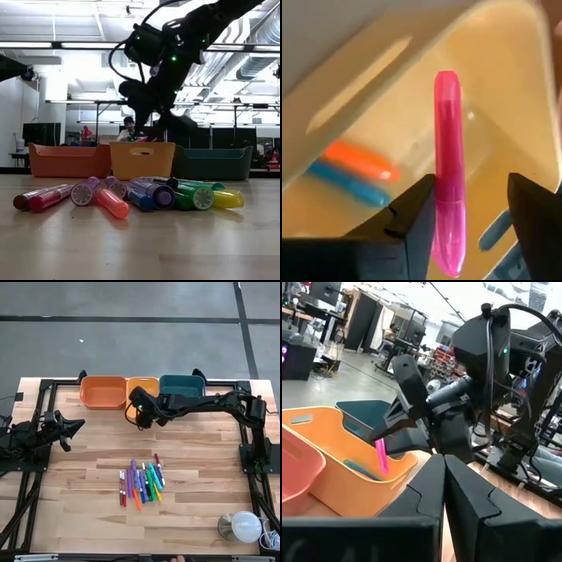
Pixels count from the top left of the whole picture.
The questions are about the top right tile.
would 100 millimetres of forward travel leave the gripper short of the orange marker at column 357, row 161
True or false? False.
which way to nudge the arm for the pink marker at column 447, row 171, left or right
Reply in plain English. The answer is left.
Camera view: the orange marker at column 357, row 161 left or right of the gripper? Reply in plain English. Left, no doubt.
what is distance of the pink marker at column 447, row 171 to the camera
Answer in mm. Reply in plain English. Depth: 100 millimetres.
Vertical misalignment, gripper frame, to the pink marker at column 447, row 171: how much and which way (mm)? Reply in plain English. A correction of 9 millimetres up.
